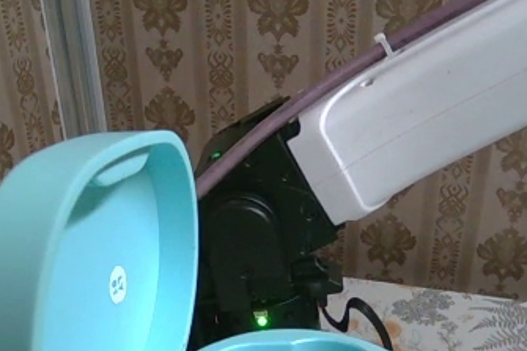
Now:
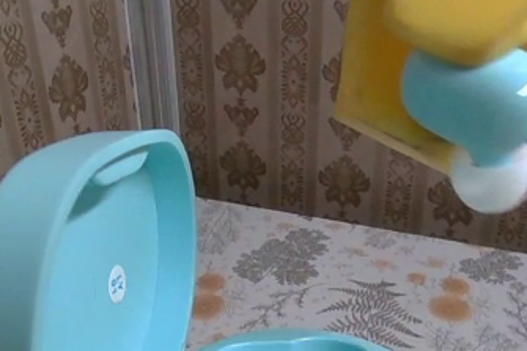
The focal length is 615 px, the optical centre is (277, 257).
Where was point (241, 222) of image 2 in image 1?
hidden
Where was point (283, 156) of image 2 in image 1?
hidden
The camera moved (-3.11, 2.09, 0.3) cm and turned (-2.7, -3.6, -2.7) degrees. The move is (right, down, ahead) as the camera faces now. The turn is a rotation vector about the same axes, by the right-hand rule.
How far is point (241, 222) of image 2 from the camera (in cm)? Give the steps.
Same point in image 1: hidden, so can't triangulate
Depth by eye ≈ 73.9 cm
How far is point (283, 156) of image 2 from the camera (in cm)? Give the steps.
Same point in image 1: hidden, so can't triangulate
Depth by eye ≈ 80.3 cm
